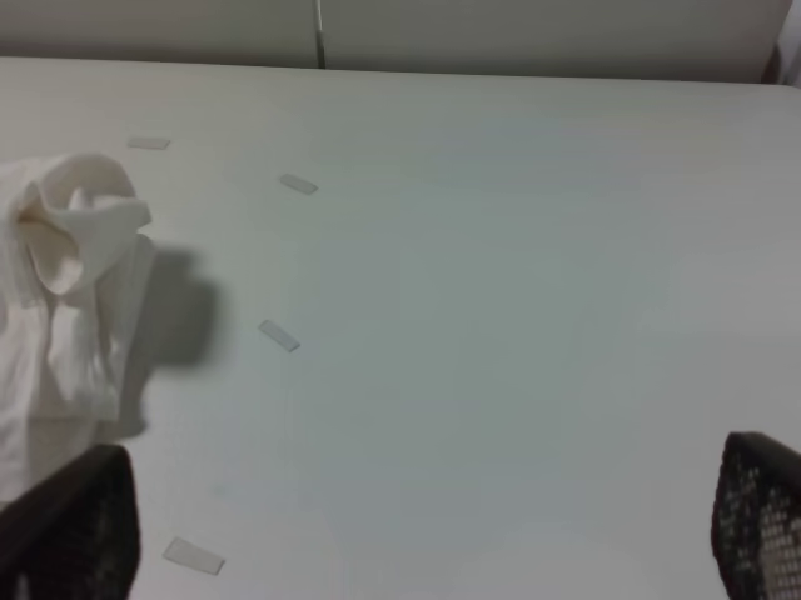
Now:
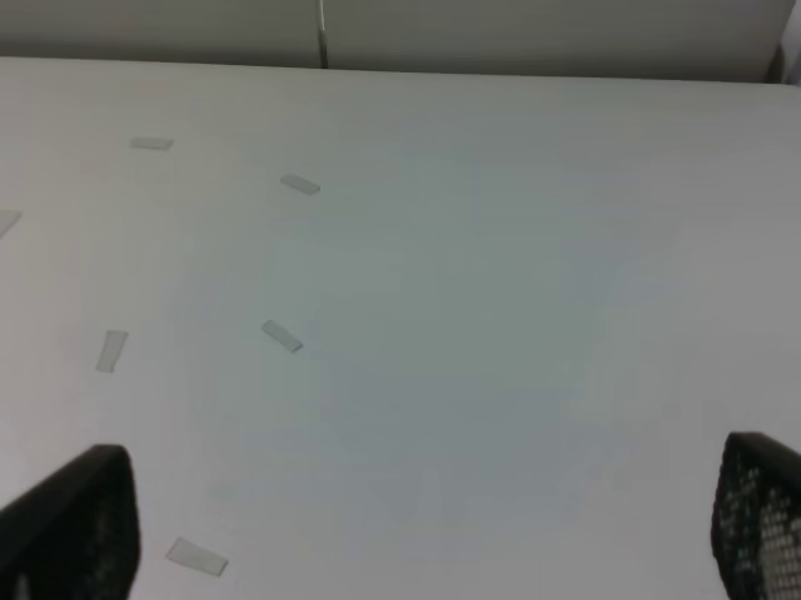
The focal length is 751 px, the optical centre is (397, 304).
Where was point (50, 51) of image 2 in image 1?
[47, 51]
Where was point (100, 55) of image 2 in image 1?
[98, 55]
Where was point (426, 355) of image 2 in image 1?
[423, 354]
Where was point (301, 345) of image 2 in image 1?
[298, 345]
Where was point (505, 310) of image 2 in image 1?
[502, 309]
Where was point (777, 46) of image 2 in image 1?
[774, 46]
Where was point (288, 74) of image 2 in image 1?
[285, 73]
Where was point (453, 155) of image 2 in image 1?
[451, 155]
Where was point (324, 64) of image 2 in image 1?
[322, 64]
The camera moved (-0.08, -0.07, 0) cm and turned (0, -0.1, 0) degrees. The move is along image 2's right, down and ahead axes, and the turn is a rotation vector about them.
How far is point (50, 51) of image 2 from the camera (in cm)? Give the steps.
In image 1: (47, 51)
Lens distortion: small
With the camera's turn undone = (47, 51) rotated by (0, 0.1, 0) degrees = (49, 51)
Shift in x = 49 - 50 = -1 px, too small to triangulate
Depth ≈ 70.3 cm
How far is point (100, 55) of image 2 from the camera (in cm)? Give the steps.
In image 1: (98, 55)
Lens distortion: small
With the camera's turn undone = (98, 55) rotated by (0, 0.1, 0) degrees = (100, 55)
Shift in x = 100 - 100 = 0 px, too small to triangulate
Depth ≈ 70.1 cm
